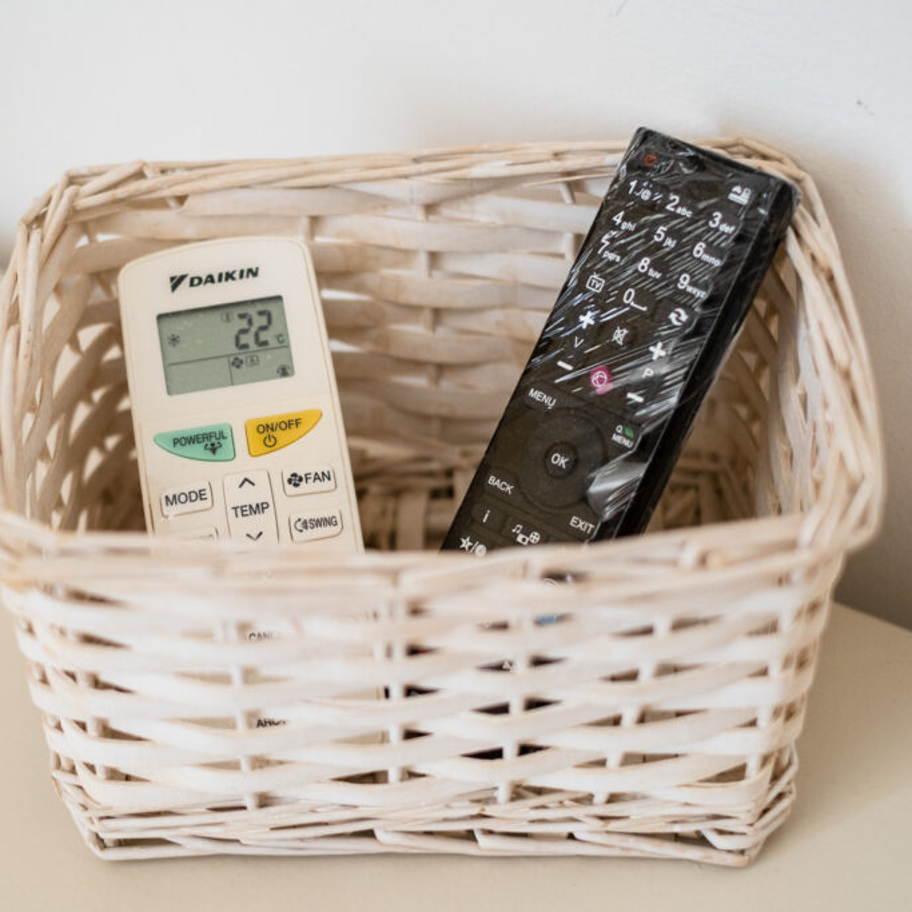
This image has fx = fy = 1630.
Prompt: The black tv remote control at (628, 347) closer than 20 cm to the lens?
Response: No.

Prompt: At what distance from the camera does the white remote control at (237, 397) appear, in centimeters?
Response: 47.0 cm.

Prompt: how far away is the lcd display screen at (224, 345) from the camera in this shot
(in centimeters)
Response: 47.6 cm.

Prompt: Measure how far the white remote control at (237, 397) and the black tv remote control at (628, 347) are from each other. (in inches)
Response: 4.5 in.

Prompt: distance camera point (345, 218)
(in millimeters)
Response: 487 mm.

